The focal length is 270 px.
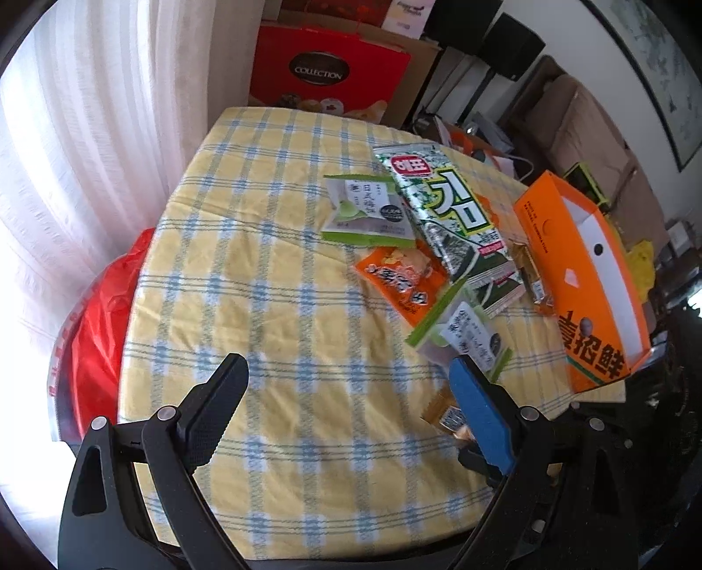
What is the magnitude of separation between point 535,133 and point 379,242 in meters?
1.065

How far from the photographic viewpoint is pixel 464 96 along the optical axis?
80.4 centimetres

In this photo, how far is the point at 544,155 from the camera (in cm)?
62.6

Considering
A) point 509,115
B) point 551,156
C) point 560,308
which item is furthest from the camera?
point 509,115

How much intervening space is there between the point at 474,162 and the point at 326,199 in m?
0.245

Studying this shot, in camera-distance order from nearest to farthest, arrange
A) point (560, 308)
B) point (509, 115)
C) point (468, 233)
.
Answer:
point (468, 233), point (560, 308), point (509, 115)

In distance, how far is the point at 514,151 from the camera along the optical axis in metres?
0.774

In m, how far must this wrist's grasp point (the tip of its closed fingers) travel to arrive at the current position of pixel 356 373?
0.028

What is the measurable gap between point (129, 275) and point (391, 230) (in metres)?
0.273

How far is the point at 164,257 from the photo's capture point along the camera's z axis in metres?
0.151

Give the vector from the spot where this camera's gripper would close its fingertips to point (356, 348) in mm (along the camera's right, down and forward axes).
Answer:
(5, 4, 29)

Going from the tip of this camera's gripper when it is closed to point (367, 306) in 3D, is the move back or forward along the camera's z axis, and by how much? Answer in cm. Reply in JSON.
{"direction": "forward", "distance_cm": 4.2}

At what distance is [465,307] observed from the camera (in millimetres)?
168

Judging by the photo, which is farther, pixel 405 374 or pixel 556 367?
pixel 556 367

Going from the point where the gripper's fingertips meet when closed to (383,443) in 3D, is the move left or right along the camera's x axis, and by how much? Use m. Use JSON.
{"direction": "right", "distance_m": 0.020}

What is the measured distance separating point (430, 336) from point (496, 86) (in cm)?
116.8

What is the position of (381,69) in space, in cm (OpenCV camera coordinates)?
(6.4, -41.7, 40.3)

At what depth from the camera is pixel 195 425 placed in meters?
0.064

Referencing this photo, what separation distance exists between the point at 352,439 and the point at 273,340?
72mm

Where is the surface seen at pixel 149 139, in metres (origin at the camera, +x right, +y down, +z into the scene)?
(-0.208, -0.150, 0.195)

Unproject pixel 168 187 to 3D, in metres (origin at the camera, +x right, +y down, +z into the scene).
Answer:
(-0.228, -0.122, 0.272)

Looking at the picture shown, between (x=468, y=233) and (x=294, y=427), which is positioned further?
(x=468, y=233)

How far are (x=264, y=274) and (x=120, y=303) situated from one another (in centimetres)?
19.1

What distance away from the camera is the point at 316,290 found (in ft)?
0.556

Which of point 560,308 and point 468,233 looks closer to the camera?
point 468,233

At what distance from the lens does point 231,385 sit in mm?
92

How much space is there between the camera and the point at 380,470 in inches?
5.00
